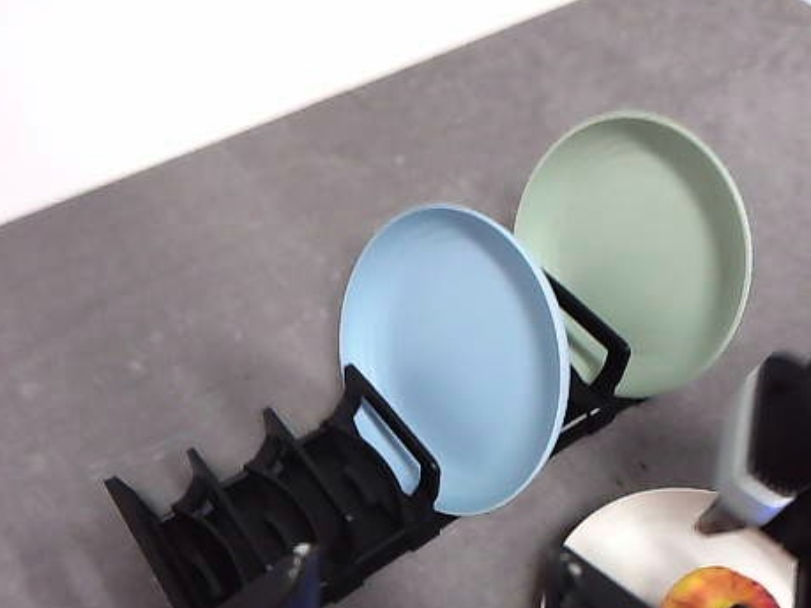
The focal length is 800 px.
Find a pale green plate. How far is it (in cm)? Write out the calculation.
Location: (635, 253)
Edges: (575, 127), (717, 356)
Apparent span = sqrt((717 - 575)^2 + (356 - 127)^2) = 269 px
Actual span ≈ 19.3 cm
Depth = focal length * actual span / apparent span = 800 * 19.3 / 269 = 57.4 cm
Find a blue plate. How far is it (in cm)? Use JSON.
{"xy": [454, 359], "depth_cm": 54.2}
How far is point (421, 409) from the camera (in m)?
0.566
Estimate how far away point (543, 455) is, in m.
0.468
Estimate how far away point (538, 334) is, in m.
0.487
